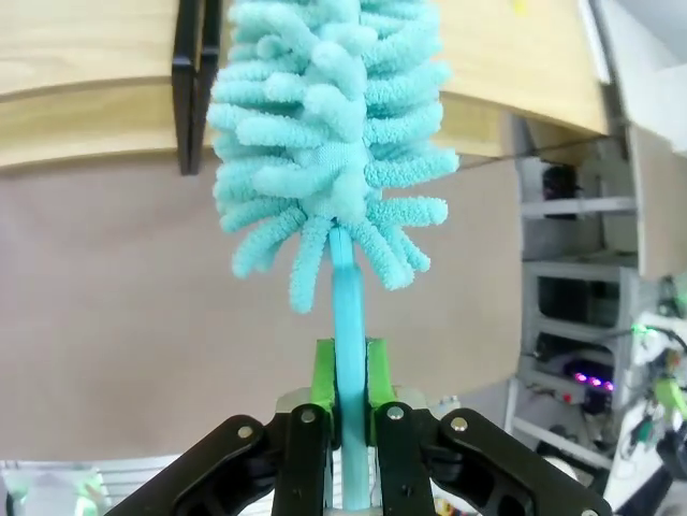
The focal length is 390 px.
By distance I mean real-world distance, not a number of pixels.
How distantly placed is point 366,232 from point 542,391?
248.6 cm

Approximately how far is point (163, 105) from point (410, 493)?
1.284ft

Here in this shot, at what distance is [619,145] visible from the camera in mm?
2427

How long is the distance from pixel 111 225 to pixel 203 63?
379 mm

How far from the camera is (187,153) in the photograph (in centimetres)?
36.5

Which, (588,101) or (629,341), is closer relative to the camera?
(588,101)

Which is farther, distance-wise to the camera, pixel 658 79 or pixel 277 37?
pixel 658 79

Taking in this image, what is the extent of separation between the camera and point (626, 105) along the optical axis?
3.709 feet

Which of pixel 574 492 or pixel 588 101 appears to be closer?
pixel 574 492

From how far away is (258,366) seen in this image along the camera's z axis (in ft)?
1.820

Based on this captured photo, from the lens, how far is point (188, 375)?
516 millimetres

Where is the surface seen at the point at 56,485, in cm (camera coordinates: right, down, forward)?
(-56.3, 43.0, 51.6)

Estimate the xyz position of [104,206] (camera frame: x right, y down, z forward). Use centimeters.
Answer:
(-32.8, -7.8, 45.8)

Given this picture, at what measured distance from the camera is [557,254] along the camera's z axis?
212.3cm

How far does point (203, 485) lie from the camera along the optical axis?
82 millimetres

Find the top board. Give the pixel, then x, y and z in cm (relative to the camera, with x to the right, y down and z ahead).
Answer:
[87,65], at (-14.4, -11.1, 16.3)

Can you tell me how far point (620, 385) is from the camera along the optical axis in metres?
1.301

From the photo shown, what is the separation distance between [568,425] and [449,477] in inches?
112.99
